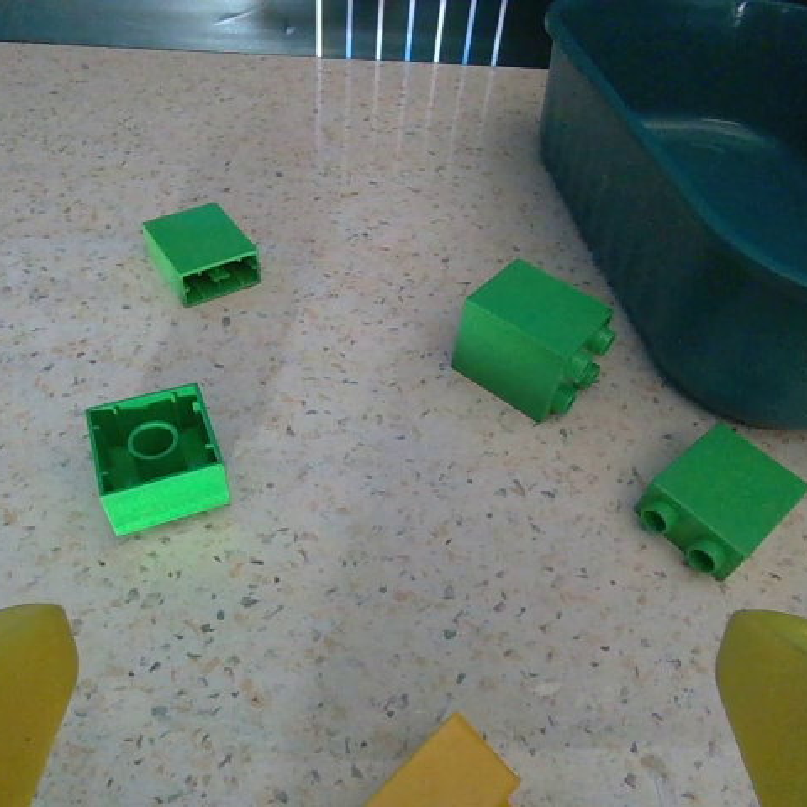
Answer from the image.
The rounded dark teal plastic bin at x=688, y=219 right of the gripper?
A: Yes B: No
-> A
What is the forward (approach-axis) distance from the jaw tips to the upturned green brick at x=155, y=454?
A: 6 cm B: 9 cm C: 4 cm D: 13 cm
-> B
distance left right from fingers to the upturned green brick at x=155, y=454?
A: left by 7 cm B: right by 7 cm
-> A
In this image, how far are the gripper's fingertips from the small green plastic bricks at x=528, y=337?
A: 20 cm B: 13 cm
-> B
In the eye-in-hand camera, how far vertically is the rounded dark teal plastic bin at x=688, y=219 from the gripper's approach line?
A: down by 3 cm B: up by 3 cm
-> B
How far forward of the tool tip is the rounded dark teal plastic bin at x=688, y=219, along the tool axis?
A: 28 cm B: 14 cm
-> B
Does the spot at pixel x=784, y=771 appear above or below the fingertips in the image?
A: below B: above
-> A
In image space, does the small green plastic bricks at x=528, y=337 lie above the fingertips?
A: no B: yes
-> B
